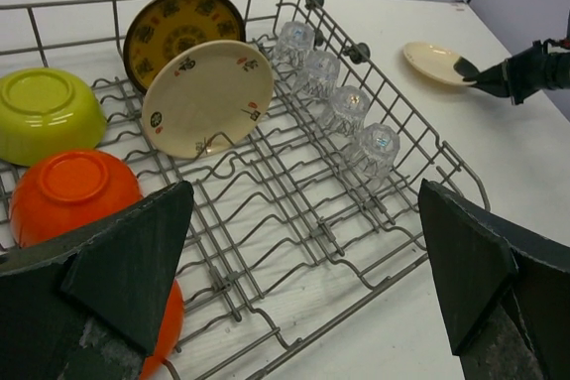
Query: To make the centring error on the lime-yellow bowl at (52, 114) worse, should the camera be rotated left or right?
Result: right
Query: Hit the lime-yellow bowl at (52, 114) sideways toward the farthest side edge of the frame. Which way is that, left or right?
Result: right
